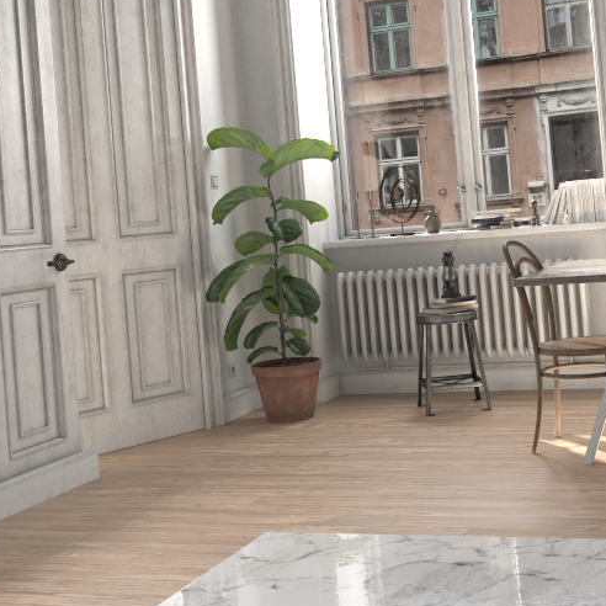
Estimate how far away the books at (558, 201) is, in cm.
636.0
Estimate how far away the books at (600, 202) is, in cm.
629.8
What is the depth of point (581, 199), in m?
6.303
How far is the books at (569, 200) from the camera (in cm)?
635.7
